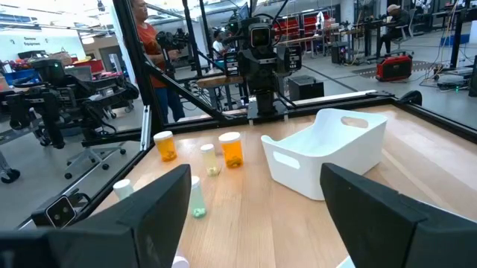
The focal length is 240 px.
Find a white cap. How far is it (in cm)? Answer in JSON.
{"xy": [231, 137], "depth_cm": 50.5}
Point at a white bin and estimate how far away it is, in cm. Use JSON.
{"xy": [335, 132], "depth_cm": 49.8}
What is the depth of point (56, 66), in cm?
71.4
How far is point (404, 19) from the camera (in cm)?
442.8
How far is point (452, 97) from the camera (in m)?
2.971
